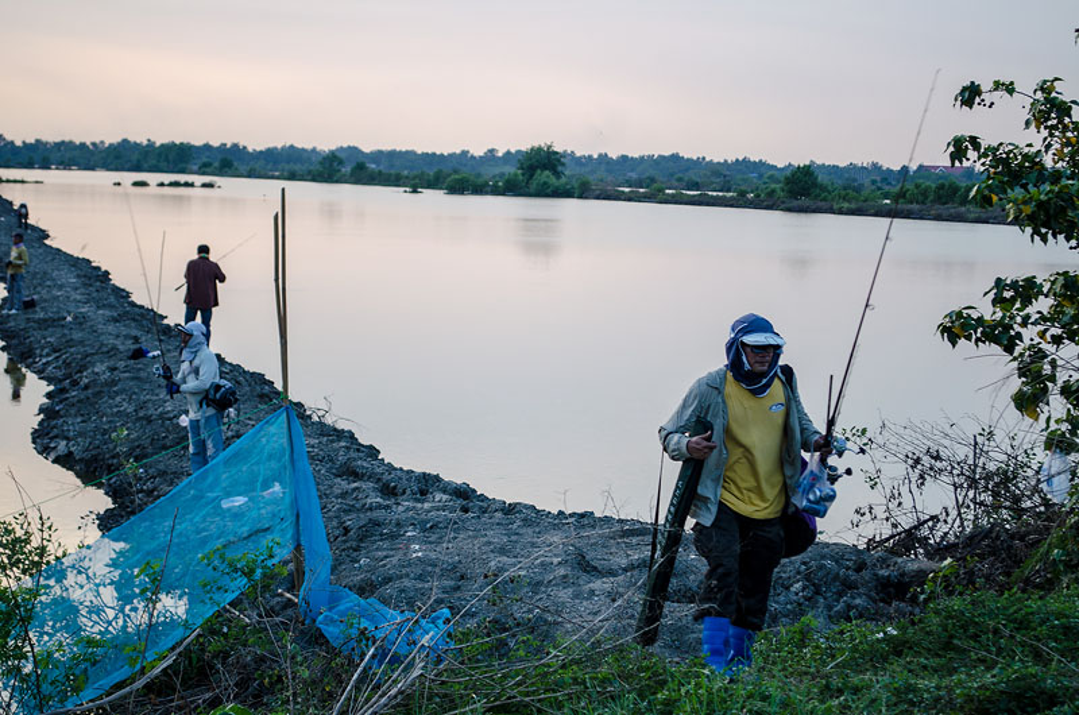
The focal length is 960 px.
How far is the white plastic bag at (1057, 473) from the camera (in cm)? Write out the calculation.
Endpoints: (1056, 450), (1056, 503)
Physical size ≈ 34.3 cm
Size in pixels = 503 − 450 = 53 px
Distance from the camera = focal length × physical size ÷ size in pixels = 960 × 34.3 ÷ 53 = 621.3 cm
